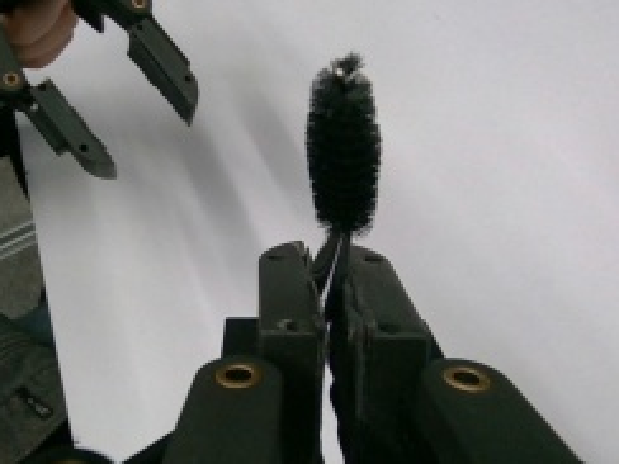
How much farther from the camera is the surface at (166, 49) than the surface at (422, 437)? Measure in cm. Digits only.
15.1
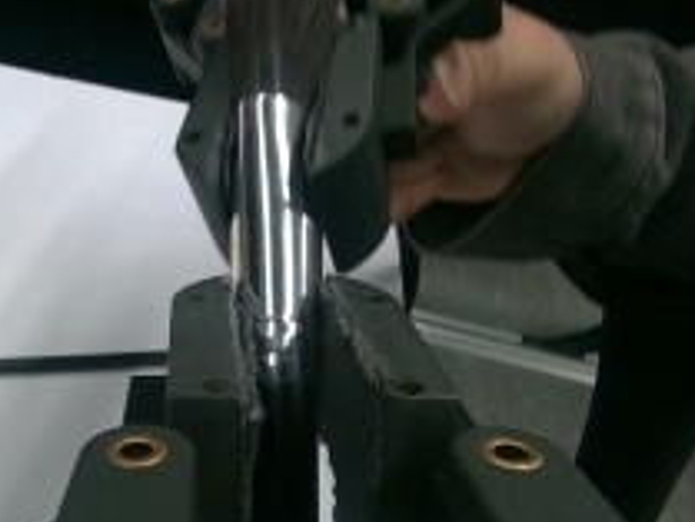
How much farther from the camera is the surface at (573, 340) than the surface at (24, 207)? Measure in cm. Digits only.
125.6
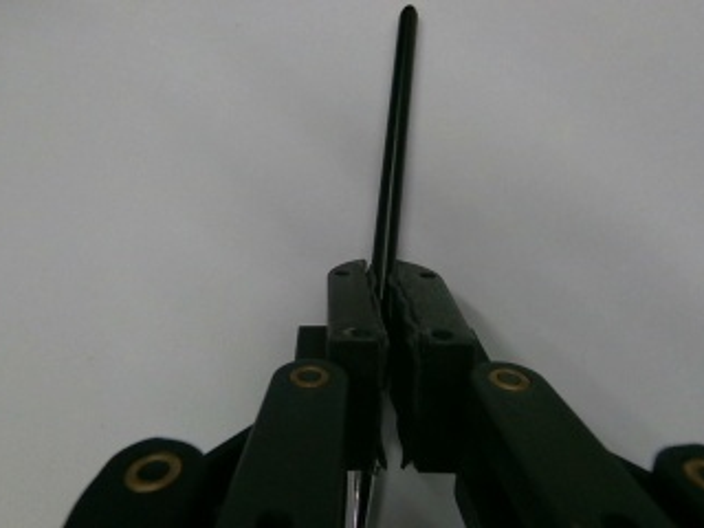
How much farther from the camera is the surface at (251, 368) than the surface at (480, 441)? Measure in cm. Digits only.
4.4
